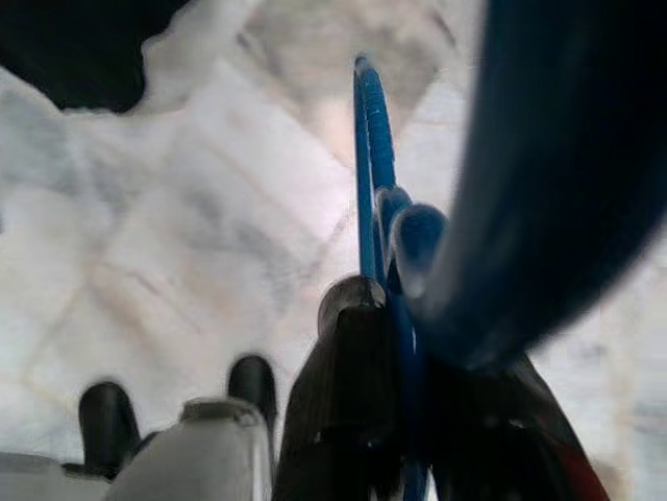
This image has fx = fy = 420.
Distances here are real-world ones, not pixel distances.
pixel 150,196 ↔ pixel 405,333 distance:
645 millimetres
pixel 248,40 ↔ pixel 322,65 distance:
124 millimetres
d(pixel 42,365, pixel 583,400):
831 millimetres
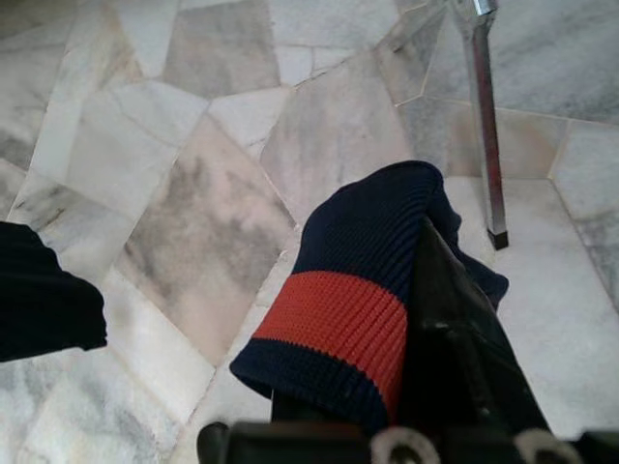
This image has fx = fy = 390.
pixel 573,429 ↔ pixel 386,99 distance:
608 millimetres
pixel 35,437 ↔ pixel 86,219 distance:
431 millimetres
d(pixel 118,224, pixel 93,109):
312 millimetres
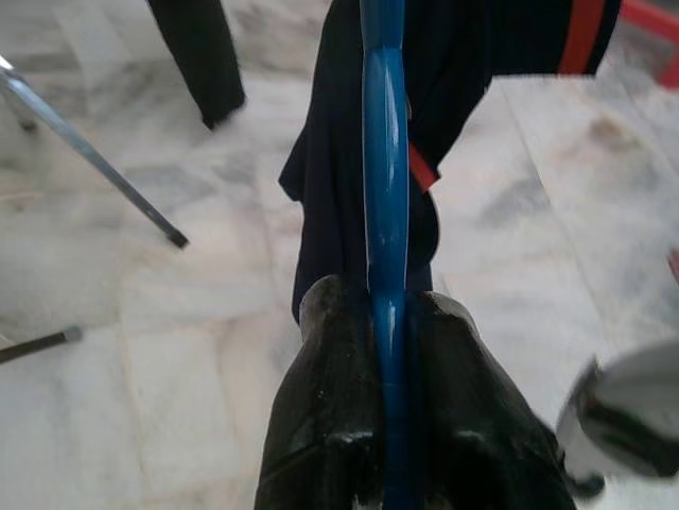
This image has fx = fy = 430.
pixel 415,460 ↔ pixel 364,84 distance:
76 millimetres
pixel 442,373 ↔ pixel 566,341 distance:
847 millimetres
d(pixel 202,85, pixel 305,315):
861 millimetres
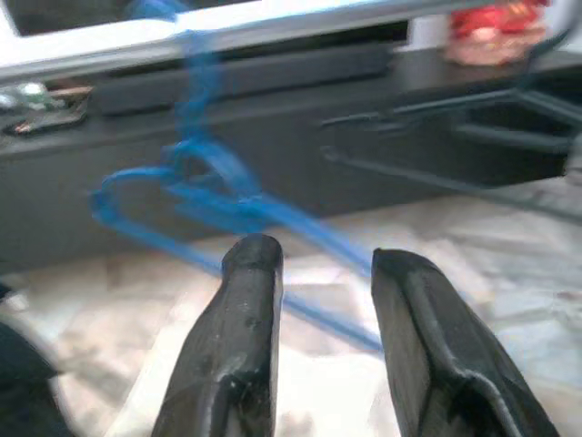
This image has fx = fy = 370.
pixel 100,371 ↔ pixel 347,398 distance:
625 millimetres
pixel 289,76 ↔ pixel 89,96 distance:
540 millimetres
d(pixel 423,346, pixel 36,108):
1158 millimetres
